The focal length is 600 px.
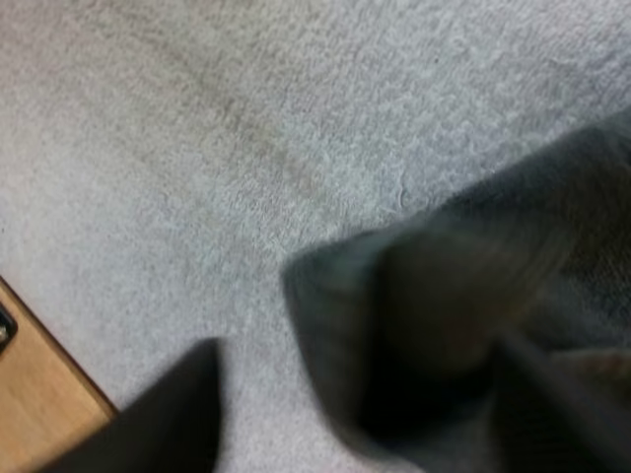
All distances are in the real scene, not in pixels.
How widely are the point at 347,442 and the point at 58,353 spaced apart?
162 millimetres

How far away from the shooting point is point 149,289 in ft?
1.003

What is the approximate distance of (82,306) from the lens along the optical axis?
318 mm

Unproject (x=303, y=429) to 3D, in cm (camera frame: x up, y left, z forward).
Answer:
(-8.4, 0.9, 27.6)

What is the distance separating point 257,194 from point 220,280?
0.046 metres

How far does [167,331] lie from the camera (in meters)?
0.301

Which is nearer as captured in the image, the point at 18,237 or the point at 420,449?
the point at 420,449

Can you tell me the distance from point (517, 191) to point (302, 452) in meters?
0.149

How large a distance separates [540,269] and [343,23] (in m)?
0.140

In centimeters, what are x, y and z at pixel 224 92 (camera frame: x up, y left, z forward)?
(7.5, 4.8, 29.4)

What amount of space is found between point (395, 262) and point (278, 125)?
0.091 meters

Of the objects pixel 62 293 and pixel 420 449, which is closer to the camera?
pixel 420 449

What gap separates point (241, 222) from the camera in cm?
28.9

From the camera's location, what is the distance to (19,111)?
1.100ft

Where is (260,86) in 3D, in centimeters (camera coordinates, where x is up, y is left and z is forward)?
(7.6, 3.0, 28.8)

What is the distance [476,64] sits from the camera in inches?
10.03

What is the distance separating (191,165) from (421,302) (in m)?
0.136

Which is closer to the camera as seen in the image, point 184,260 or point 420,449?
point 420,449

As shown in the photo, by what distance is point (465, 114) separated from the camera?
256 millimetres

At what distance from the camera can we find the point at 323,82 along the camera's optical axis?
27.7 centimetres

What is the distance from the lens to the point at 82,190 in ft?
1.050
